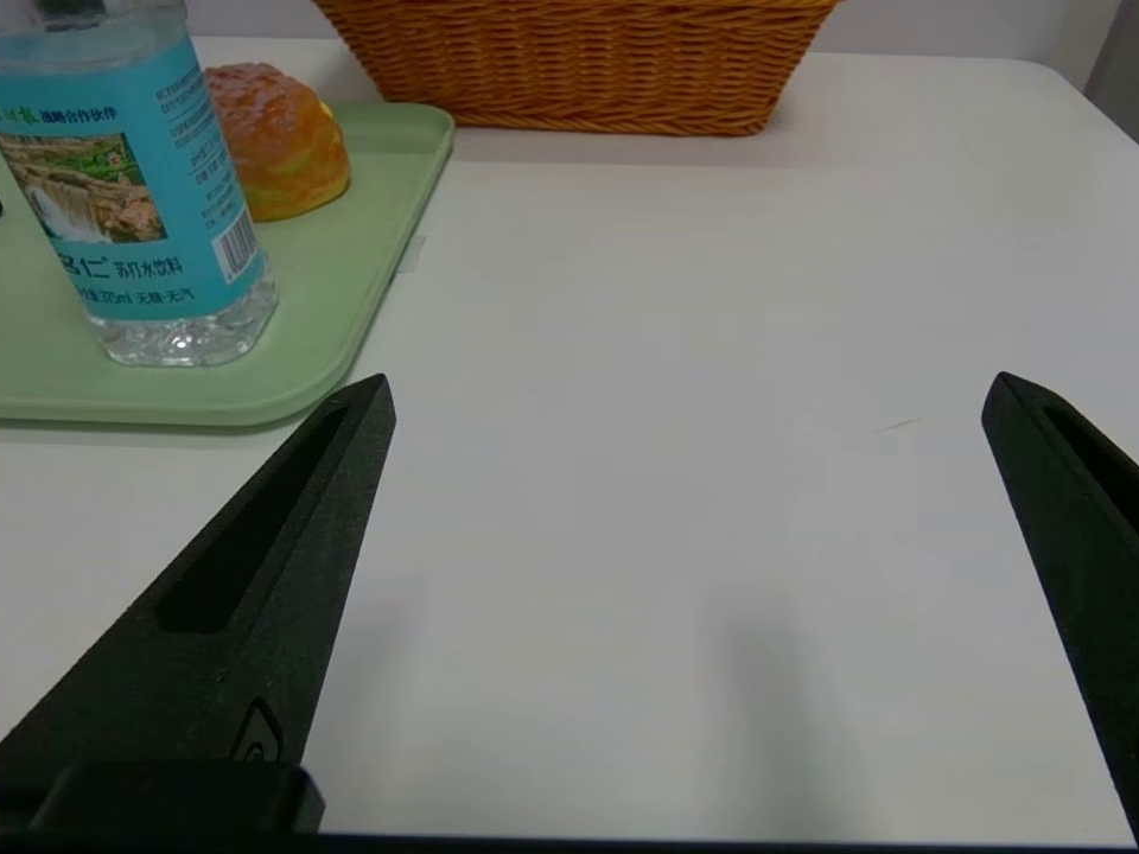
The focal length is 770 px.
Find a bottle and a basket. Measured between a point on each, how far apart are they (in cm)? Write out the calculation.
Bottle: pixel (77, 72), depth ~ 20.9 cm
Basket: pixel (605, 67), depth ~ 41.2 cm
Offset in the image plane ~ 17.2 cm
Depth offset = 41.2 - 20.9 = 20.3 cm
Straight-line distance = sqrt(offset in the image plane**2 + depth offset**2) = sqrt(17.2**2 + 20.3**2) = 26.6 cm
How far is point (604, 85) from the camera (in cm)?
42.3
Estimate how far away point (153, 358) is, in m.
0.280
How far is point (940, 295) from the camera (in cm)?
33.2
